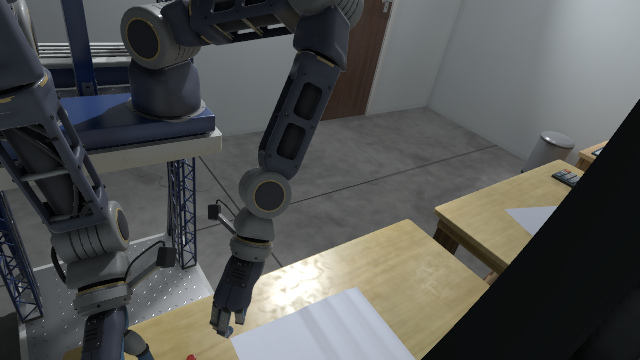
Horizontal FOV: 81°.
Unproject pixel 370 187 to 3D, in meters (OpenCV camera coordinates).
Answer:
(0.346, 0.051, 2.587)

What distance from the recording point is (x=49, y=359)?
1.152 meters

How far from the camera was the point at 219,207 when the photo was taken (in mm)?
623

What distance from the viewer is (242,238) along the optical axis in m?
0.562

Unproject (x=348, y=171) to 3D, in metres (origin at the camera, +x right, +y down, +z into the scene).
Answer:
(0.205, -0.061, 2.714)

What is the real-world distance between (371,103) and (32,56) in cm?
336.5

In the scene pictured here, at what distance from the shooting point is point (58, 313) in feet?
4.192

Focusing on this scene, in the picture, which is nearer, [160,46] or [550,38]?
[160,46]

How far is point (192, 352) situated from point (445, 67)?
12.453 ft

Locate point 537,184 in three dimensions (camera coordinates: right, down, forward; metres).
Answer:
(0.804, 0.017, 1.396)

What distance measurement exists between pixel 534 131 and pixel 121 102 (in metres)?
3.358

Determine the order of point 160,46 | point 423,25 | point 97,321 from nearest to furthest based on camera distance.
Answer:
point 97,321
point 160,46
point 423,25

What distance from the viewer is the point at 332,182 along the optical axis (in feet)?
8.399

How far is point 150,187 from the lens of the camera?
7.203 feet

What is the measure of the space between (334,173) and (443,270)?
5.762 feet

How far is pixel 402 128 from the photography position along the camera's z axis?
3.517 meters

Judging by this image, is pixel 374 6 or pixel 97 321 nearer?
pixel 97 321

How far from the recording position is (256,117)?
9.546 feet

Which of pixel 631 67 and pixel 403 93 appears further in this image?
pixel 403 93

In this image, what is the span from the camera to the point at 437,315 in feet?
2.680

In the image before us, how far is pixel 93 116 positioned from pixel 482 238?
100.4 centimetres

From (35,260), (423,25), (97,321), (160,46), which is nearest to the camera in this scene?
(97,321)

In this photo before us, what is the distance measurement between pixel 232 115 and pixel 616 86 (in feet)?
9.190
